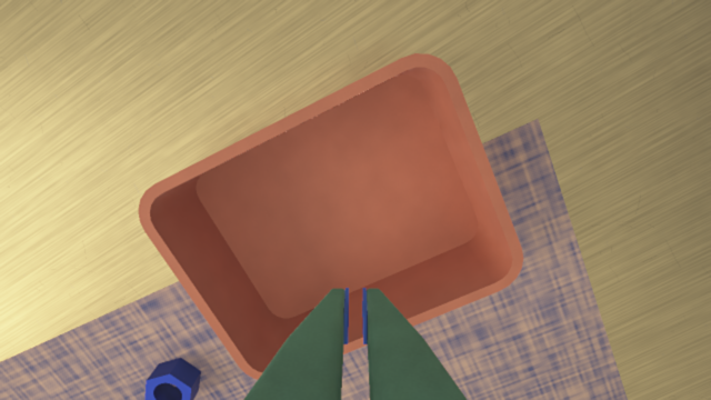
Of the point at x=226, y=53 and the nut at x=173, y=375, which is a longer way from the camera? Answer: The nut at x=173, y=375.
Of the point at x=481, y=21 and the point at x=131, y=229, which is a longer way from the camera? Answer: The point at x=131, y=229.
Work out how far the bin at x=339, y=213 is from the camera's viewpoint. Answer: 27.6 cm.
For this image, determine the depth of the point at x=523, y=232. Answer: 28.4 cm.
Along the viewing direction, how far away is the point at x=281, y=113? Answer: 25.8 cm.
